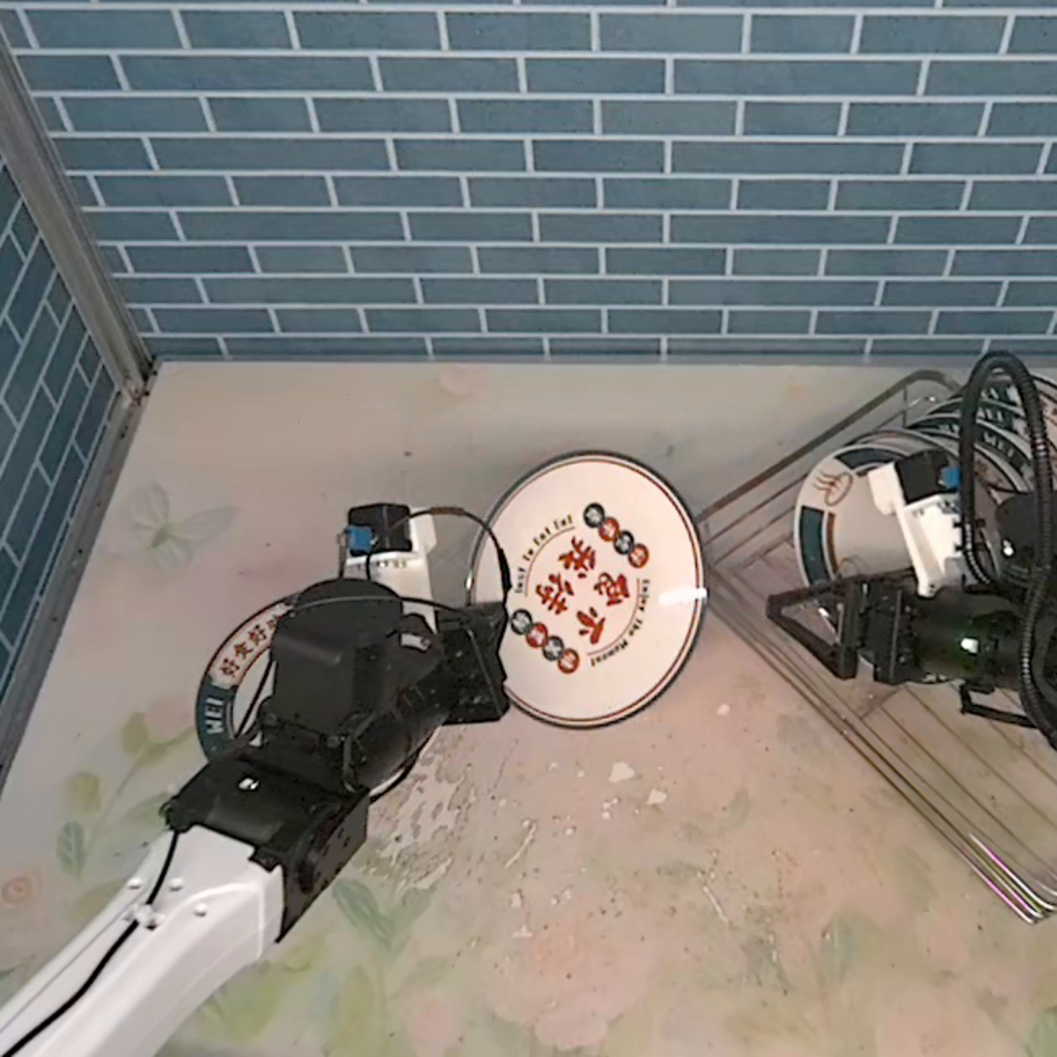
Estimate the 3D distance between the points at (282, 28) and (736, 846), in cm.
75.1
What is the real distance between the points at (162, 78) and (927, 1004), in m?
0.952
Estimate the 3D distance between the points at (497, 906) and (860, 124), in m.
0.712
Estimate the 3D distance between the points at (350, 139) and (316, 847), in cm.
68.3
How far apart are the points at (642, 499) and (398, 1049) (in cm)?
41.5
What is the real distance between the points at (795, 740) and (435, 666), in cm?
35.9
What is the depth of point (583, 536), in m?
0.876
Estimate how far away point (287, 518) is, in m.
1.113
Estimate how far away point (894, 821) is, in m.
0.922
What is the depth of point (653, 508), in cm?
88.8
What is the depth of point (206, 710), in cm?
95.3
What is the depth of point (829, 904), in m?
0.888
